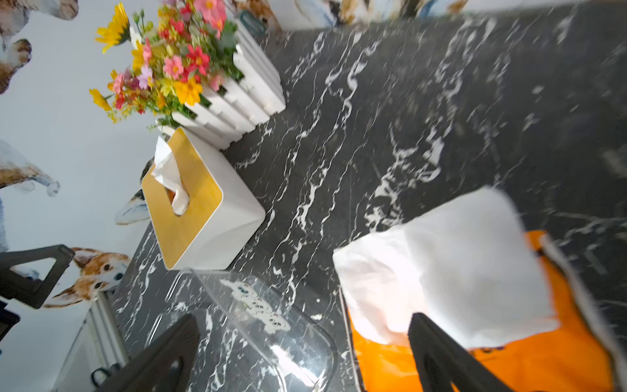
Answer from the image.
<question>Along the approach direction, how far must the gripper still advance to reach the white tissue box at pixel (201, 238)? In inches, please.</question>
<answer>Estimated 6.9 in.</answer>
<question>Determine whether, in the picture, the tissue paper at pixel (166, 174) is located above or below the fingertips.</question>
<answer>In the picture, the tissue paper at pixel (166, 174) is above the fingertips.</answer>
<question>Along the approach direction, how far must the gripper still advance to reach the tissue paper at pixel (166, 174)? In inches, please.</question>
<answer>Estimated 8.8 in.</answer>
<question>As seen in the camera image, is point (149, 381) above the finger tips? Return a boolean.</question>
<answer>False.</answer>
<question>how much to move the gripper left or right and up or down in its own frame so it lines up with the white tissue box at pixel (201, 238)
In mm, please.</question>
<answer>Move 140 mm left and 88 mm down.</answer>
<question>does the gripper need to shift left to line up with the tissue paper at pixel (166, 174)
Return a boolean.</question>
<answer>true</answer>
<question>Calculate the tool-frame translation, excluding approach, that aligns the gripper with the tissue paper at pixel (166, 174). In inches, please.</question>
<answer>Shift 7.6 in left and 0.8 in down.</answer>
